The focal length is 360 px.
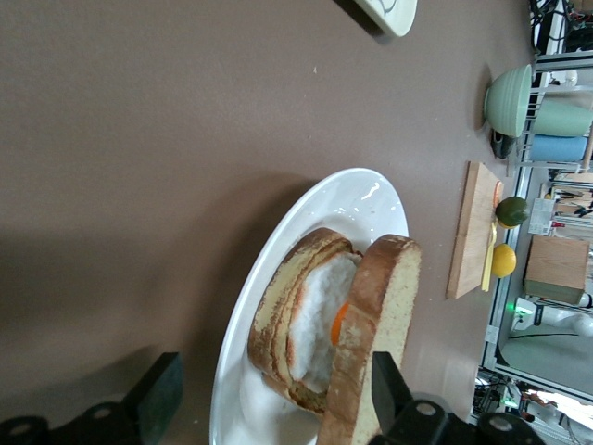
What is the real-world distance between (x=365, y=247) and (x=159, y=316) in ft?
0.52

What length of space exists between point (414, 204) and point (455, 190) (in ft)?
0.61

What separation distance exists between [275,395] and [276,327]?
67 millimetres

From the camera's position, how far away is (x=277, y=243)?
166 mm

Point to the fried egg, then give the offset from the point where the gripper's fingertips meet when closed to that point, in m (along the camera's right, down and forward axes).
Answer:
(320, 310), offset (0.022, -0.016, 0.034)

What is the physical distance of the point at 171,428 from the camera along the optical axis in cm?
17.6

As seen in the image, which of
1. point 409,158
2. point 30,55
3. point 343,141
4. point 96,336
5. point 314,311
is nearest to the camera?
point 30,55

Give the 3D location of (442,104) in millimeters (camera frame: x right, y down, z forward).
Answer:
(176, -151, 440)

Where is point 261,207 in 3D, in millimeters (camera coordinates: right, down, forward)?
(-21, -11, 204)

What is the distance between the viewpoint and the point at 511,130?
0.62 m

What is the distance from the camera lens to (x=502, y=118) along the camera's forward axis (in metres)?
0.61

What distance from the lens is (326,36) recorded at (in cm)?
22.9

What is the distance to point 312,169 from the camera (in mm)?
239

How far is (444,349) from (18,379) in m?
0.69

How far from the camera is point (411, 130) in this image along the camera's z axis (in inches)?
14.60

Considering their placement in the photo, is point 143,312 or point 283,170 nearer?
point 143,312

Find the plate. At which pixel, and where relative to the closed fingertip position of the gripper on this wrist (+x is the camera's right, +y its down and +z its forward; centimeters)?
(356, 199), offset (4.8, -8.0, 7.2)

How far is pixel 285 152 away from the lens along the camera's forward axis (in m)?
0.21

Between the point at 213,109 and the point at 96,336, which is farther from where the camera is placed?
the point at 213,109
